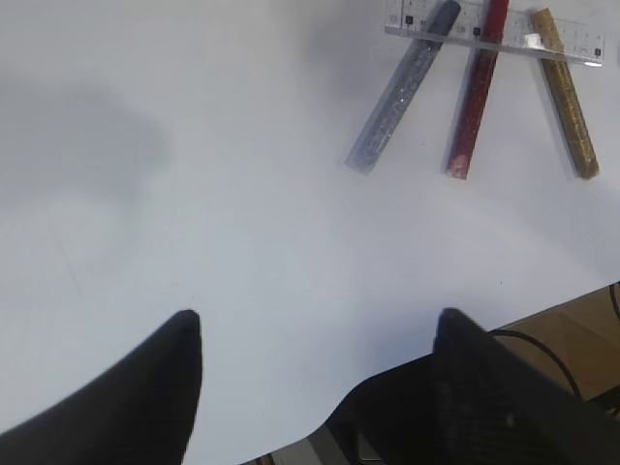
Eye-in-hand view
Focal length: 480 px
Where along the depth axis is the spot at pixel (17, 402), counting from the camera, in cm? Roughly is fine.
29
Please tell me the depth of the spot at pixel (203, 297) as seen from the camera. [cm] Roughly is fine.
31
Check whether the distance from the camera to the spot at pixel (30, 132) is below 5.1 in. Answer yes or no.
No.
